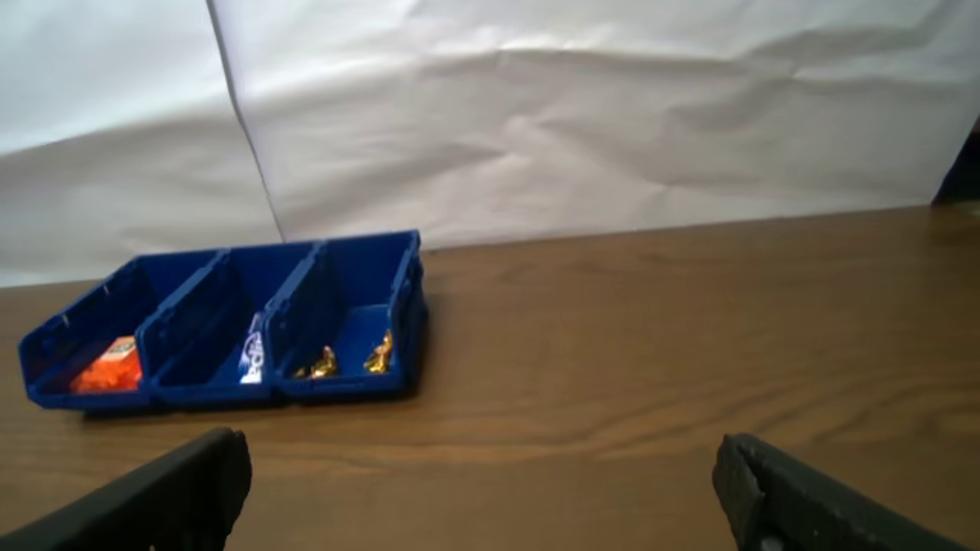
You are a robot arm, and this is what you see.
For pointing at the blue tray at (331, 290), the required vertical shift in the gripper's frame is down.
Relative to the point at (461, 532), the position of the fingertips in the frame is higher.
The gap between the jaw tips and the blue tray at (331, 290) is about 40.5 centimetres.
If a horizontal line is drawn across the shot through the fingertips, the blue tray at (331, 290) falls above it.
